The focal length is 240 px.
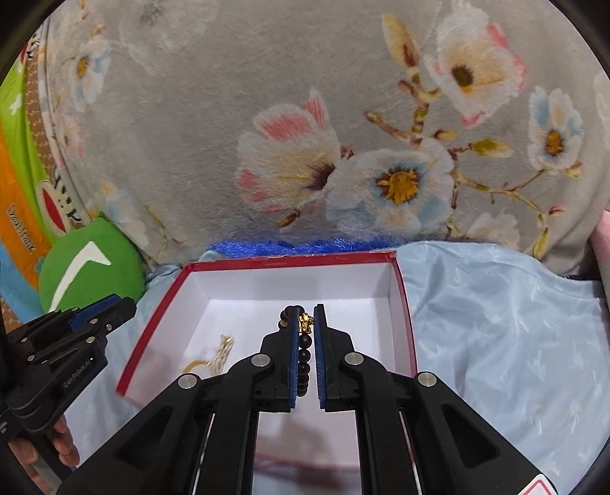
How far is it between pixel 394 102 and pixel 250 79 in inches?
7.41

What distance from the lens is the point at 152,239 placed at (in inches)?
18.87

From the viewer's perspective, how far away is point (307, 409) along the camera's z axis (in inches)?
9.33

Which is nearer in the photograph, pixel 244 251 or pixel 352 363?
pixel 352 363

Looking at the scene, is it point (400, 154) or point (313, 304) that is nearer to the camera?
point (400, 154)

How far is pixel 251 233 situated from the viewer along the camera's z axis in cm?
45.1

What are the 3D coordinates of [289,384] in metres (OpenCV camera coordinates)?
(-0.005, 0.042, 0.069)

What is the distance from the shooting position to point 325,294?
1.164 ft

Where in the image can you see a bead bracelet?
(304, 354)

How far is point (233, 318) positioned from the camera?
37.0 centimetres

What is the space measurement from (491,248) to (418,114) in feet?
0.940

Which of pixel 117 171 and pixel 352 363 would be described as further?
pixel 117 171

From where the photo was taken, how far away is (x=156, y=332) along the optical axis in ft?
0.904

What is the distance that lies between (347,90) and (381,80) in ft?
0.151

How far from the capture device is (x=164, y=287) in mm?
459

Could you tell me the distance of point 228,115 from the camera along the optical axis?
27.9 centimetres

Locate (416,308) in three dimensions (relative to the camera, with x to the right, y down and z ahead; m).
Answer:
(0.161, 0.077, 0.317)

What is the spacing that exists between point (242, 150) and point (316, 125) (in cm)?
11.6
